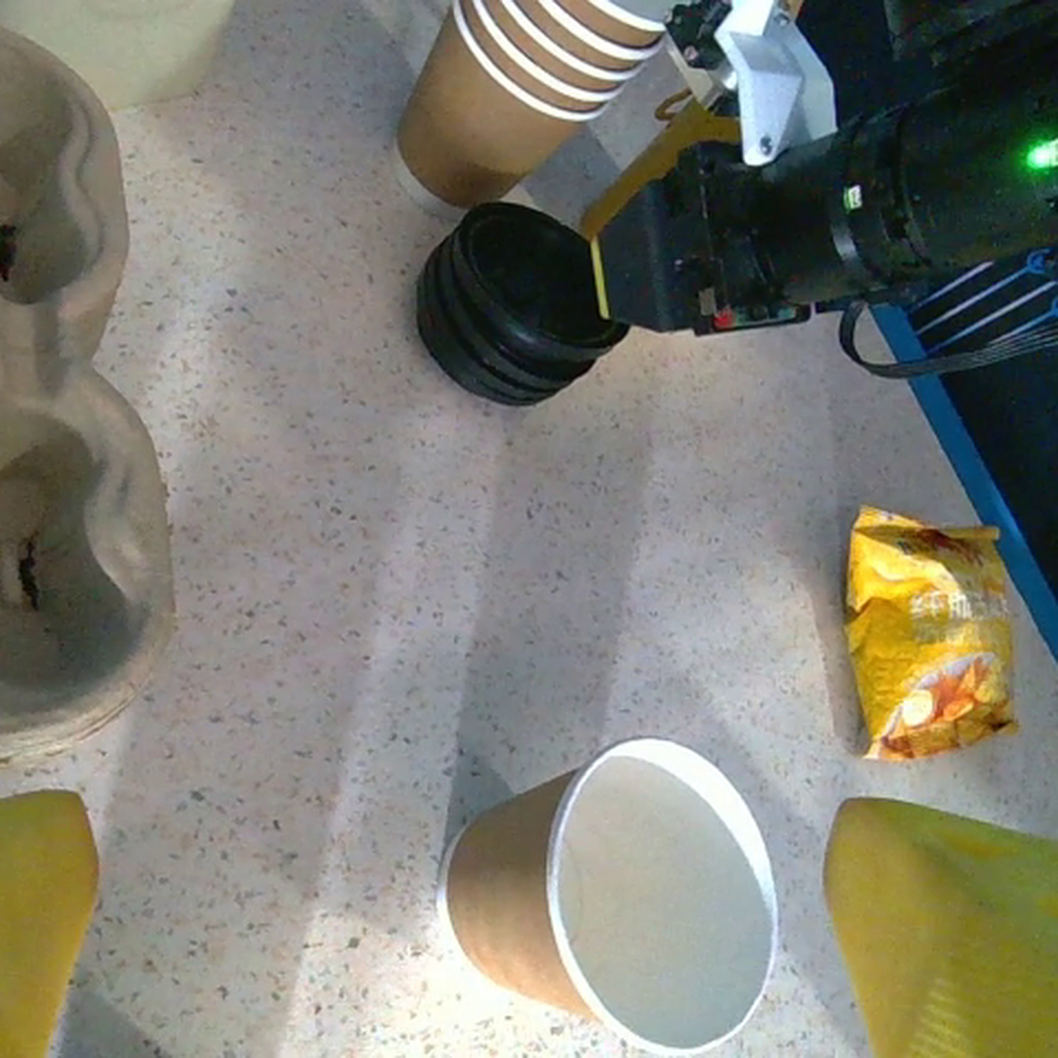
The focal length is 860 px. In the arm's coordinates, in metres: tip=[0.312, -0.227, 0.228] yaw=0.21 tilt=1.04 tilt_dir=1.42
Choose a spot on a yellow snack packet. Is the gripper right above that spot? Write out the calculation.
Yellow snack packet: pixel (926, 589)
Where the gripper would land: (102, 911)
Offset right in the picture ≈ 0.382 m
Offset up in the picture ≈ 0.166 m
Picture right, in the arm's axes = (cos(yaw), sin(yaw)) = (cos(0.21), sin(0.21)) = (0.978, 0.208)
Picture up, in the arm's axes = (-sin(yaw), cos(yaw)) = (-0.208, 0.978)
Move = offset right × picture right + offset up × picture up = 0.382 × (0.978, 0.208) + 0.166 × (-0.208, 0.978) = (0.339, 0.242) m
New position = tip + move = (0.312, -0.227) + (0.339, 0.242) = (0.651, 0.015) m
Length of the move = √(0.339² + 0.242²) = 0.417 m
Lined up (within 0.02 m)? 0.417 ≥ 0.02, so no
